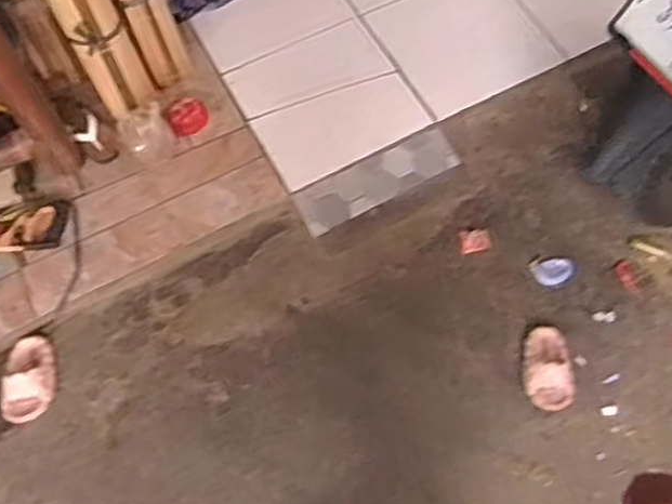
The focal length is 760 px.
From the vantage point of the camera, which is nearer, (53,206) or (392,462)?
(392,462)

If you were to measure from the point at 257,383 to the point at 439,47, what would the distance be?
106.1 cm

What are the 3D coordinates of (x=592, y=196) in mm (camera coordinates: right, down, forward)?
(640, -139, 1827)

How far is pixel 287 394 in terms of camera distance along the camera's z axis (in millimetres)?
1689

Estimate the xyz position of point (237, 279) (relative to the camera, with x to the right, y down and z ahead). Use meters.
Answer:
(-0.228, 0.064, 1.822)

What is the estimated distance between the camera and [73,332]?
1.76 meters

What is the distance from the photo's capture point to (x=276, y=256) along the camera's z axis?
6.049 ft

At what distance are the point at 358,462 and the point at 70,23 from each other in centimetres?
114.8

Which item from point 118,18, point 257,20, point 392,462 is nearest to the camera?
point 392,462

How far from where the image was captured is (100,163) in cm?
193.5

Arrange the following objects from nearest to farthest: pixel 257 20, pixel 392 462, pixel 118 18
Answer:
pixel 392 462
pixel 118 18
pixel 257 20

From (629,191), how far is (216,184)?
0.98m

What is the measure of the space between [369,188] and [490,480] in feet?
2.47

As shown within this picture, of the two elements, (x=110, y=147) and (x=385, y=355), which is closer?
(x=385, y=355)

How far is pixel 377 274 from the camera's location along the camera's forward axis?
1798 mm

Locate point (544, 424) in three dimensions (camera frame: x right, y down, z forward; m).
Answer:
(0.450, 0.371, 1.599)

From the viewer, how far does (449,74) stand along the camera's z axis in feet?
6.81

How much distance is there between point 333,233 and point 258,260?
0.635ft

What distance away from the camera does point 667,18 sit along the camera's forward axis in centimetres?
130.4

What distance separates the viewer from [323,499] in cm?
156.4

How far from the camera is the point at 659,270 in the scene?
1.75 meters

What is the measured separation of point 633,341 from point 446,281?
0.45 meters

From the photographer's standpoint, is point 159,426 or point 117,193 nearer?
point 159,426
